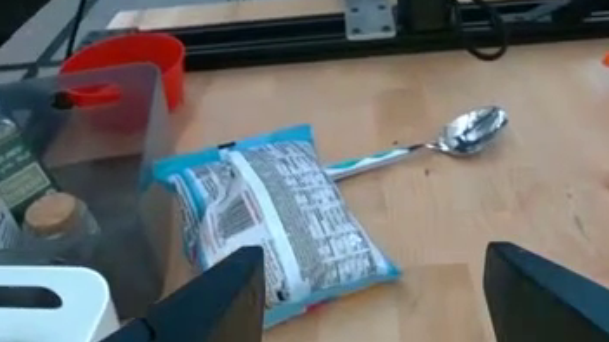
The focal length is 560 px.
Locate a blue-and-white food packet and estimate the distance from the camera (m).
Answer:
[281, 217], 0.346 m

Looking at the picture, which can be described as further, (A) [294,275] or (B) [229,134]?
(B) [229,134]

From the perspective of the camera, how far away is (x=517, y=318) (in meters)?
0.09

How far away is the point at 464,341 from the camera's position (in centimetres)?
31.3

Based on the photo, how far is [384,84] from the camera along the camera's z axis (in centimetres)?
53.5

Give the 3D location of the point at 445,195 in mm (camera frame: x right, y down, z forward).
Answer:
(102, 18, 407)

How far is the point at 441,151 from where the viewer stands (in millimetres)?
445

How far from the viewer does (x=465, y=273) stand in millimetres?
349

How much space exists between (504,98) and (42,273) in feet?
1.28

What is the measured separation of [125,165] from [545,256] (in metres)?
0.33

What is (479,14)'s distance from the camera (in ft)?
1.93

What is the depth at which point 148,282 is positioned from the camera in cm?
34.8

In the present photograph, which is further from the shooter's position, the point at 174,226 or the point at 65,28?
the point at 65,28

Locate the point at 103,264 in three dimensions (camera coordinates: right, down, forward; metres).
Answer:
(-0.112, 0.052, 0.316)

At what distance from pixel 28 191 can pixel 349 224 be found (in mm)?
207

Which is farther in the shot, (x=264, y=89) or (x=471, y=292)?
(x=264, y=89)

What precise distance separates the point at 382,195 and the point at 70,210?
0.21 m

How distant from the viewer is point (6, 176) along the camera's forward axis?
1.152ft
